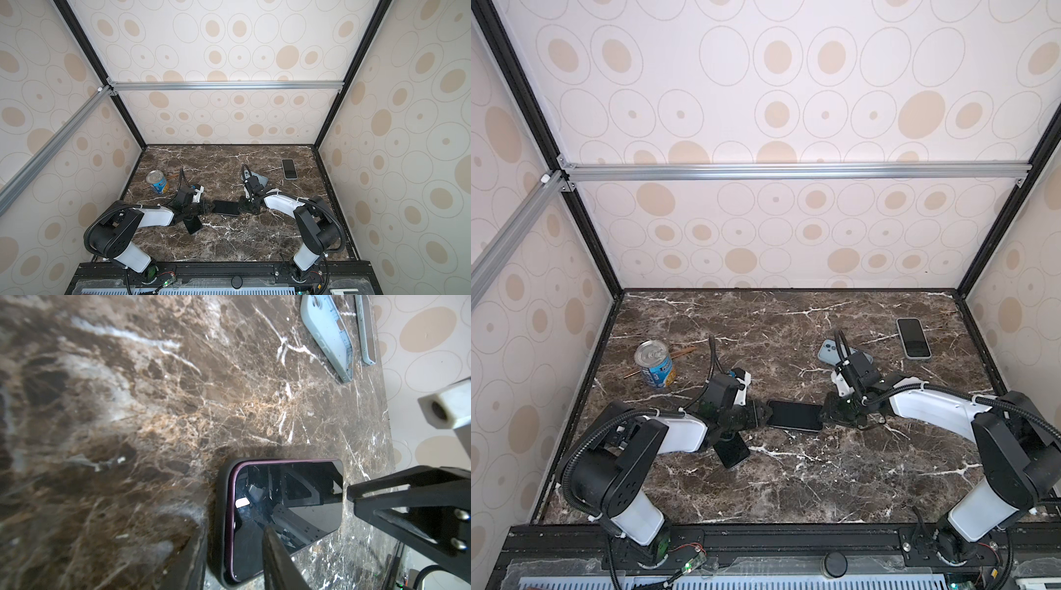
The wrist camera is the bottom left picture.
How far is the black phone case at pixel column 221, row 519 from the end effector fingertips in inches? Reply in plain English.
Straight-line range from the fingertips to the black phone case at pixel column 221, row 519: 0.4 inches.
